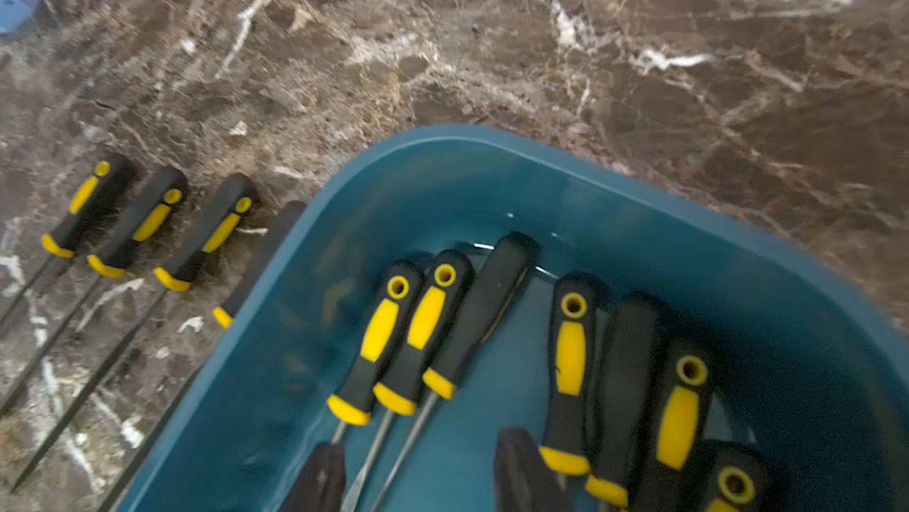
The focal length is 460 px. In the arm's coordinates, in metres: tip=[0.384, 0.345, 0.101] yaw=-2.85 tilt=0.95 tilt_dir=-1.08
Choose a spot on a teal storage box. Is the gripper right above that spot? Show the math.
Teal storage box: at (828, 392)
Going straight down, the gripper lands at: (480, 465)
Gap right in the picture ≈ 0.093 m
Gap up in the picture ≈ 0.017 m
Picture right, in the arm's axes = (cos(yaw), sin(yaw)) = (cos(-2.85), sin(-2.85)) = (-0.958, -0.287)
Picture up, in the arm's axes = (-sin(yaw), cos(yaw)) = (0.287, -0.958)
Move = gap right · picture right + gap up · picture up = 0.093 · (-0.958, -0.287) + 0.017 · (0.287, -0.958) = (-0.084, -0.043) m
Goal = tip + move = (0.384, 0.345) + (-0.084, -0.043) = (0.300, 0.302) m
Distance to move = √((-0.084)² + (-0.043)²) = 0.094 m
Lined up (within 0.02 m)? 0.094 ≥ 0.02, so no
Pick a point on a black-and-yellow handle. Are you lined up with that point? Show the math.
Black-and-yellow handle: at (95, 199)
Going straight down, the gripper lands at: (480, 465)
Gap right in the picture ≈ -0.203 m
Gap up in the picture ≈ 0.119 m
Picture right, in the arm's axes = (cos(yaw), sin(yaw)) = (cos(-2.85), sin(-2.85)) = (-0.958, -0.287)
Picture up, in the arm's axes = (-sin(yaw), cos(yaw)) = (0.287, -0.958)
Move = gap right · picture right + gap up · picture up = -0.203 · (-0.958, -0.287) + 0.119 · (0.287, -0.958) = (0.229, -0.056) m
Goal = tip + move = (0.384, 0.345) + (0.229, -0.056) = (0.613, 0.289) m
Distance to move = √(0.229² + (-0.056)²) = 0.236 m
Lined up (within 0.02 m)? 0.236 ≥ 0.02, so no
